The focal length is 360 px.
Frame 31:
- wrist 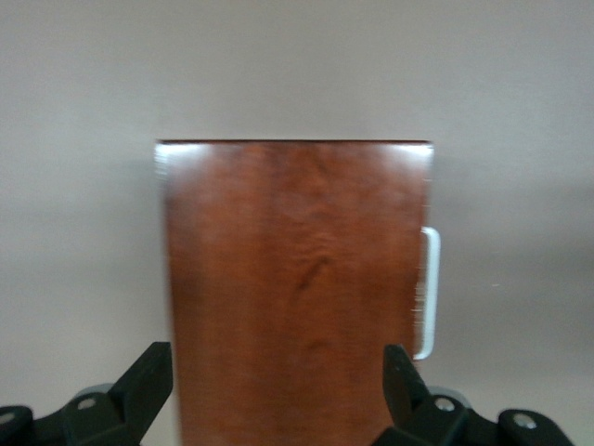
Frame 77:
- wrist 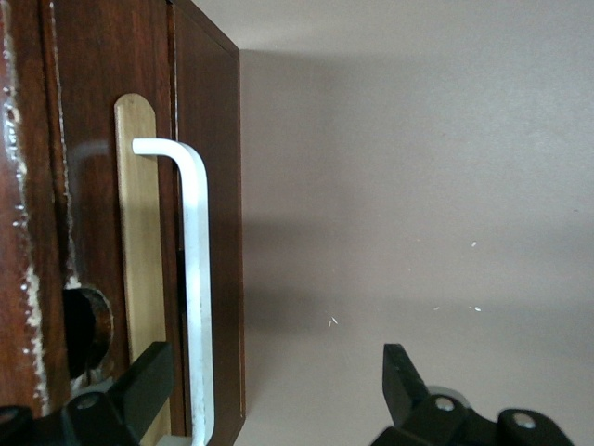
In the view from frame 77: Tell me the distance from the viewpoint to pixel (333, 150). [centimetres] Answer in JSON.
{"value_cm": 30.5}
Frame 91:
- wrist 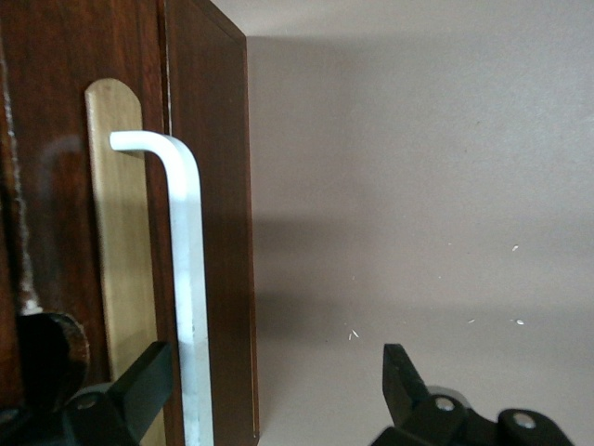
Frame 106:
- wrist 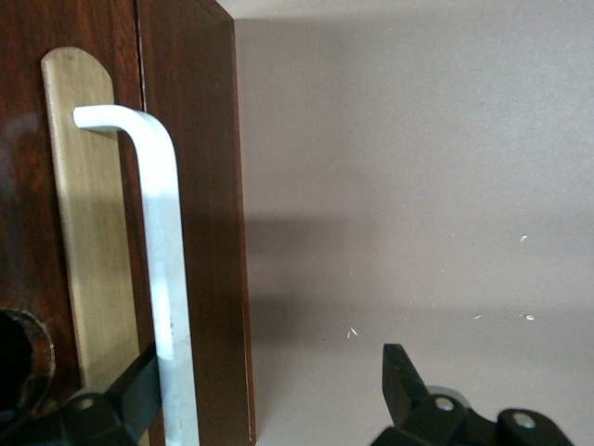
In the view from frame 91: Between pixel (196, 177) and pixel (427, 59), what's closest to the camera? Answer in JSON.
{"value": "pixel (196, 177)"}
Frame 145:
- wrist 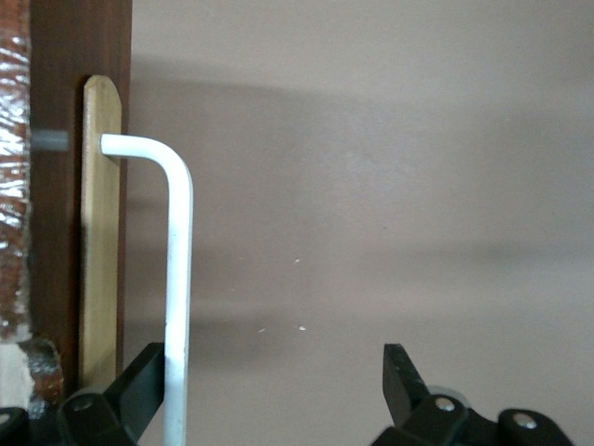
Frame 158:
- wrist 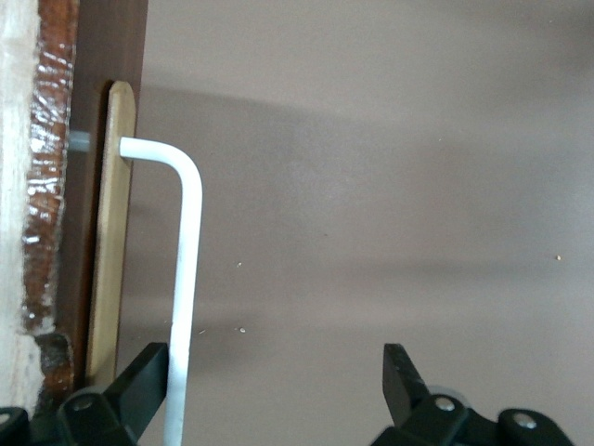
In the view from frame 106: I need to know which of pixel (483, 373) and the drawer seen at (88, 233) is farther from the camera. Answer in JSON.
{"value": "pixel (483, 373)"}
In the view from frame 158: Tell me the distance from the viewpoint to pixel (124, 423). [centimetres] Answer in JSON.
{"value_cm": 11.1}
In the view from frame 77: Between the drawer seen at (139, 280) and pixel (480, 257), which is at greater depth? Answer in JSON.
{"value": "pixel (480, 257)"}
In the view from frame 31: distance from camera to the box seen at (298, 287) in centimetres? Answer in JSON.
{"value_cm": 36.1}
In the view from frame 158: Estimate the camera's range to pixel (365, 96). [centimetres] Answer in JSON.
{"value_cm": 31.3}
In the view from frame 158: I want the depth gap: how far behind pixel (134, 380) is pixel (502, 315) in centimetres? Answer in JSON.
{"value_cm": 22.9}
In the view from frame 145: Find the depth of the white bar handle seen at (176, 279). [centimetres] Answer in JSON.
{"value_cm": 12.9}
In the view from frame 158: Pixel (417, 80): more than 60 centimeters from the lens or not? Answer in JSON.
{"value": false}
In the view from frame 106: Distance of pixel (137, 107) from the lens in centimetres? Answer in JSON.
{"value_cm": 16.4}
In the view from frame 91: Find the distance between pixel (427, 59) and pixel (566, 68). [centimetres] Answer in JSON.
{"value_cm": 8.7}
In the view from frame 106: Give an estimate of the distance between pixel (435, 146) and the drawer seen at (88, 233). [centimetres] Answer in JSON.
{"value_cm": 21.1}
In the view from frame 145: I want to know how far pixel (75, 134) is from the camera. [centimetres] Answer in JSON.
{"value_cm": 12.3}
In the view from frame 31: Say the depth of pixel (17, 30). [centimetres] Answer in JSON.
{"value_cm": 51.1}
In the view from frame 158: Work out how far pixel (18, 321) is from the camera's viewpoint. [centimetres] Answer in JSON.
{"value_cm": 10.1}
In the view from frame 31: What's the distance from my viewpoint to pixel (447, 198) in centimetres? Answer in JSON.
{"value_cm": 56.8}
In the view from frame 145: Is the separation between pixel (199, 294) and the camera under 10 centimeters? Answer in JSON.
{"value": false}
